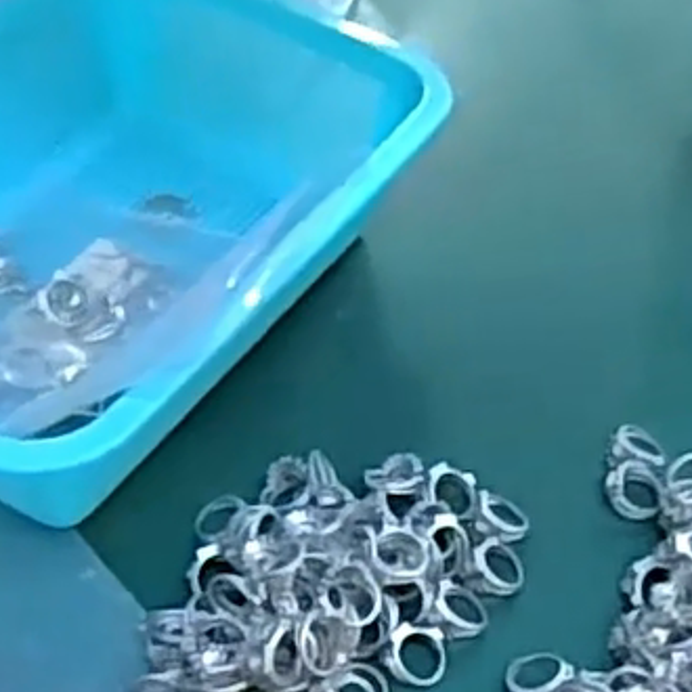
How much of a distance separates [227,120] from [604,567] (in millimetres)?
264

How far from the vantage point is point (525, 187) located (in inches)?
23.12

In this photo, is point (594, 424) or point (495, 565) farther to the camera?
point (594, 424)

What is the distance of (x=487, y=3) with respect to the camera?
70.4 cm

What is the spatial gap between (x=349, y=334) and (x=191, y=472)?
0.10 metres

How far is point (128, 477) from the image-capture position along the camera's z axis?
0.46 m

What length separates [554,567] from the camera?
0.44 metres

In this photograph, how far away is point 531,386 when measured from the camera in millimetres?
511

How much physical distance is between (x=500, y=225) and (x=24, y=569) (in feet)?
0.88

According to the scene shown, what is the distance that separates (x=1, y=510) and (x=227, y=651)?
4.20 inches

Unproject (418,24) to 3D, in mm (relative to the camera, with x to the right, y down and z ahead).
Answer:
(39, -169, 688)

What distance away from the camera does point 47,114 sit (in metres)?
0.55

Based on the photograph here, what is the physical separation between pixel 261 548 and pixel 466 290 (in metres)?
0.19

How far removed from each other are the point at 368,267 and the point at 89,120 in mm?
139

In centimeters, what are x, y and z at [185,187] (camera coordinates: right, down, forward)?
(-7.1, -6.8, 55.8)

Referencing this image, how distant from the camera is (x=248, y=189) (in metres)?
0.56

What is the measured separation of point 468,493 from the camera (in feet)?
1.49

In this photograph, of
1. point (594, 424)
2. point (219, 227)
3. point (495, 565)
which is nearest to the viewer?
point (495, 565)

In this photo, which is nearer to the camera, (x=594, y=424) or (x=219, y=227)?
(x=594, y=424)

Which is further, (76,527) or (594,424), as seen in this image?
(594,424)

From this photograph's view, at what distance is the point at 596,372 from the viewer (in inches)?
20.38

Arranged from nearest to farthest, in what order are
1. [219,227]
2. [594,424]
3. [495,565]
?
[495,565] → [594,424] → [219,227]

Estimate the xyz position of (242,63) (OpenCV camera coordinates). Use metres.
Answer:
(-0.046, -0.124, 0.573)
